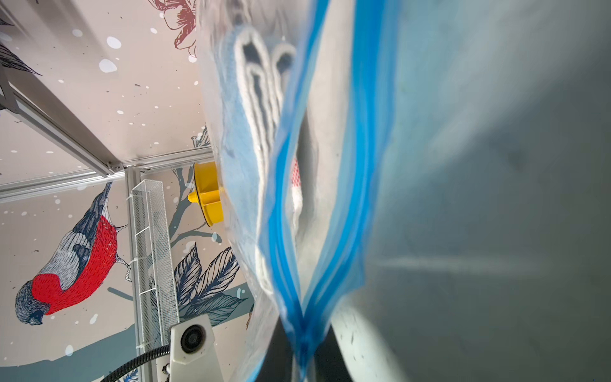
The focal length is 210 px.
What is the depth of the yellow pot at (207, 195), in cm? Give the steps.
Actual size ≈ 15.4 cm
Edges: (199, 164), (208, 225)
Size in pixels = √((208 - 199)² + (225 - 164)²) = 62 px
Depth = focal length · actual size / size in pixels = 210 · 15.4 / 62 = 52.2 cm
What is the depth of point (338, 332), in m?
0.112
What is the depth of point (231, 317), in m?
0.682
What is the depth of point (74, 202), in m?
0.693
